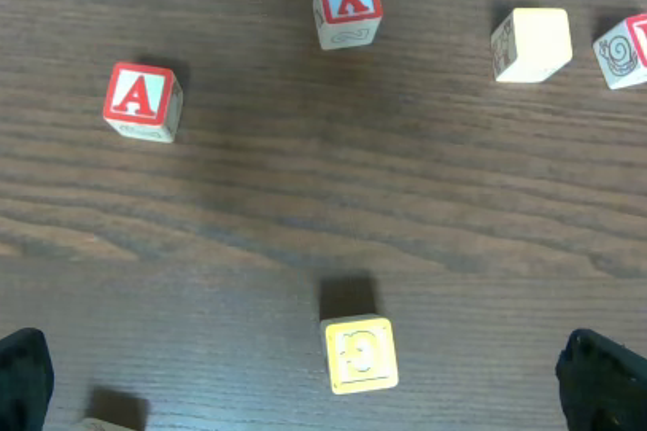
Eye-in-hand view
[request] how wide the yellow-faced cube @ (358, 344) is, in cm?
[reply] Approximately 3.0 centimeters
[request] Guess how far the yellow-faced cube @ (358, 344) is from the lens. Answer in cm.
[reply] Approximately 23.2 centimeters
